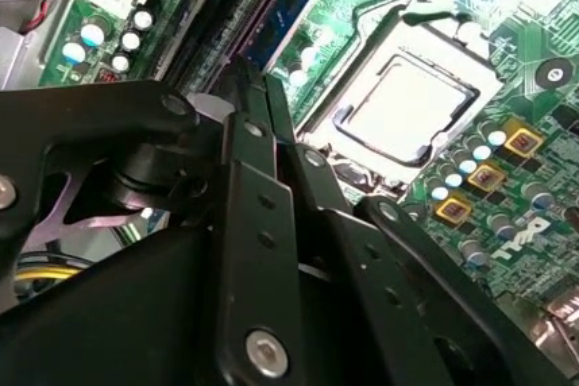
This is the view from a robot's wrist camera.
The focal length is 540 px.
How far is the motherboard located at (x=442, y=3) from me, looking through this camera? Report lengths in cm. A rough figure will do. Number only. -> 17
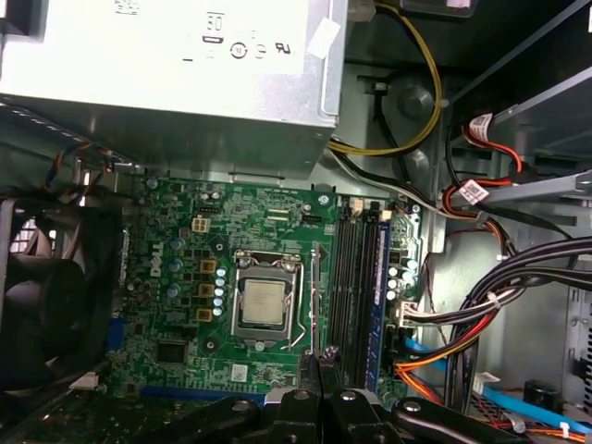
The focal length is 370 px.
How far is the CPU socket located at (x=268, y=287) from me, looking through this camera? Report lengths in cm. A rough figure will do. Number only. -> 28
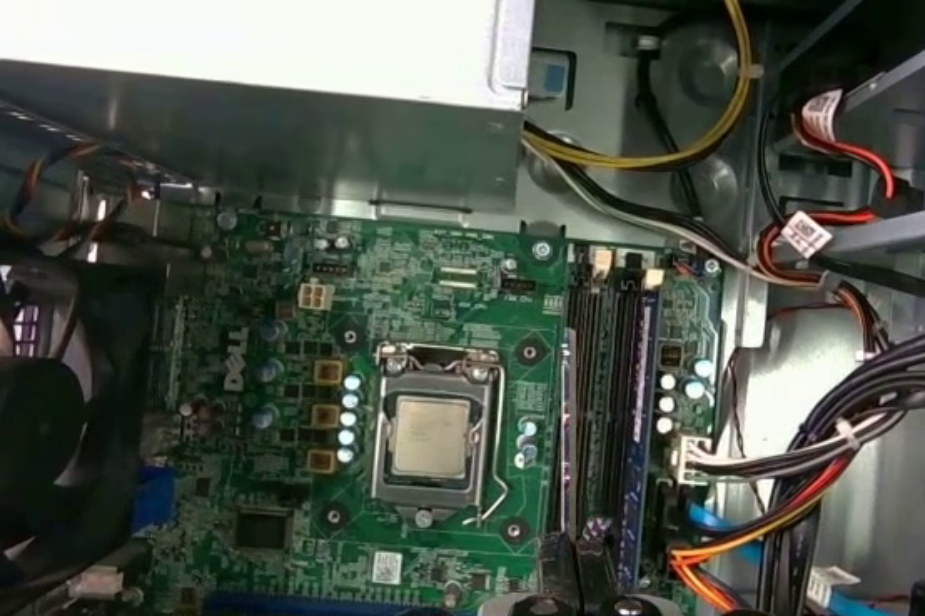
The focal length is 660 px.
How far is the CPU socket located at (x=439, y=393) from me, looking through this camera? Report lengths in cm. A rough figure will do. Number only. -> 27
